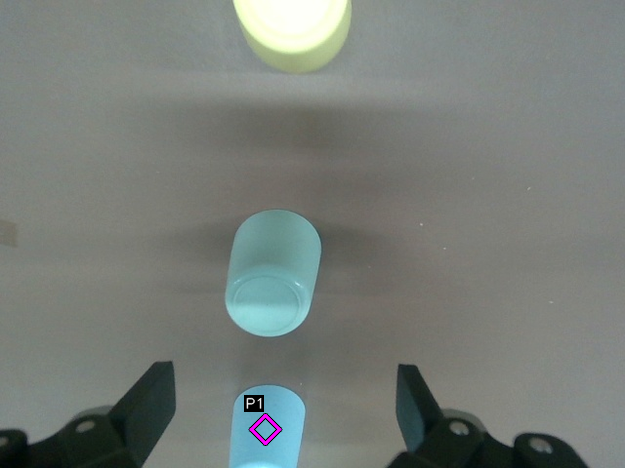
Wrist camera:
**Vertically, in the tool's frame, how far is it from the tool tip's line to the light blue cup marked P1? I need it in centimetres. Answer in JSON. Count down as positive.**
{"down_cm": 13.9}

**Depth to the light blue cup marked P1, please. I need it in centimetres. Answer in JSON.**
{"answer_cm": 34.5}

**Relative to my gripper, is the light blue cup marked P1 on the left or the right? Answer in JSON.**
{"answer": "left"}

